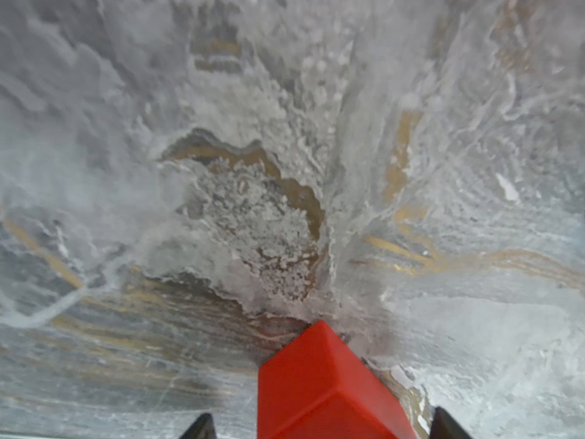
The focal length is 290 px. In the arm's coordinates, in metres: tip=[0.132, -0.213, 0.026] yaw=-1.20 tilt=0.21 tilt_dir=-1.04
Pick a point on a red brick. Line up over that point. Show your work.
Red brick: at (320, 396)
Where the gripper would land: (323, 421)
Offset right in the image ≈ -0.004 m
Offset up in the image ≈ 0.024 m
Image right, in the arm's axes = (cos(yaw), sin(yaw)) = (cos(-1.20), sin(-1.20)) = (0.362, -0.932)
Image up, in the arm's axes = (-sin(yaw), cos(yaw)) = (0.932, 0.362)
Move = offset right · image right + offset up · image up = -0.004 · (0.362, -0.932) + 0.024 · (0.932, 0.362) = (0.021, 0.012) m
Goal = tip + move = (0.132, -0.213) + (0.021, 0.012) = (0.153, -0.201) m
Distance to move = √(0.021² + 0.012²) = 0.024 m
Lined up before the move (within 0.02 m)? 0.024 ≥ 0.02, so no
